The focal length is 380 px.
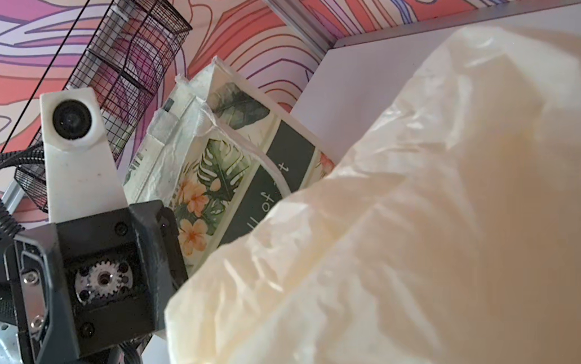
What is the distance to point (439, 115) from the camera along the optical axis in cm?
9.3

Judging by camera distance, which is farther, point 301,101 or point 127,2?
point 301,101

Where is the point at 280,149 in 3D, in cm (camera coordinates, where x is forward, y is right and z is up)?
(45.5, -1.7, 3.5)

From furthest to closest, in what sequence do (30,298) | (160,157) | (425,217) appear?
(160,157) > (30,298) > (425,217)

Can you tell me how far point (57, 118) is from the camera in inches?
7.62

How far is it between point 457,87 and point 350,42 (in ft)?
2.463

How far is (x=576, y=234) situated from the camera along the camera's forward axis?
0.218ft

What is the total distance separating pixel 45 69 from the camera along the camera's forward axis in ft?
2.000

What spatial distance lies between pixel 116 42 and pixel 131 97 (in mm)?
96

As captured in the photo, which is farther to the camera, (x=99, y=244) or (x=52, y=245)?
(x=99, y=244)

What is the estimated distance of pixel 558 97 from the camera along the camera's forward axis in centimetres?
8.3

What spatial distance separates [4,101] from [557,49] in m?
0.759

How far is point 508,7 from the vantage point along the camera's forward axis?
0.561 m

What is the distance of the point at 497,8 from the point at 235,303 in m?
0.609

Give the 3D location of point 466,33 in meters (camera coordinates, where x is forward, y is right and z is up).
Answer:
(0.110, 0.042, 0.035)

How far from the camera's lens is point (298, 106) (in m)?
0.797

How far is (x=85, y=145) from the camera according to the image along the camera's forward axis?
0.199 meters

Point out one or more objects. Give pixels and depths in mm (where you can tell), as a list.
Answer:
- plastic bag (465,291)
- leaf-printed cloth tote (231,170): 426 mm
